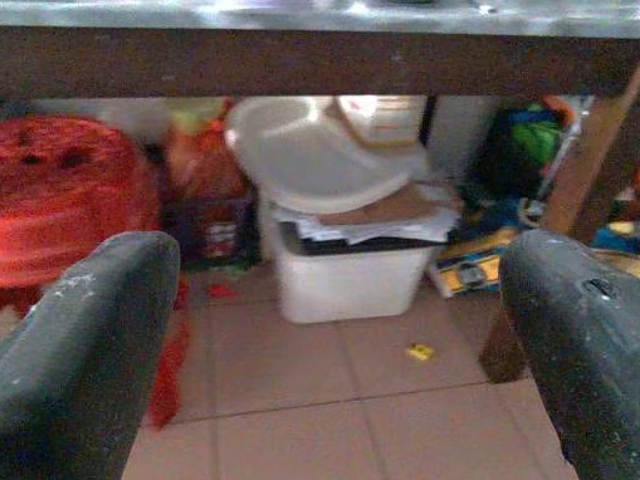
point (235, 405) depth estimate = 95 centimeters
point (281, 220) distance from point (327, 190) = 11 centimeters
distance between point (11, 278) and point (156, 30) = 37 centimeters
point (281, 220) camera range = 98 centimeters
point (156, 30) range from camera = 47 centimeters
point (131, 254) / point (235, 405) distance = 92 centimeters
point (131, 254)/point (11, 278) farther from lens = point (11, 278)
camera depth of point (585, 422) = 7 centimeters
